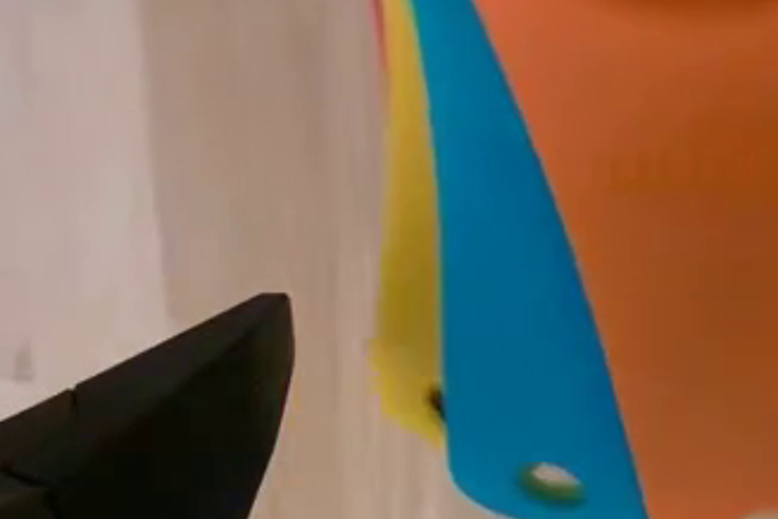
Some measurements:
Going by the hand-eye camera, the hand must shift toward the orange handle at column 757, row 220 up.
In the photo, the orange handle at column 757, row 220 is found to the right of the gripper.
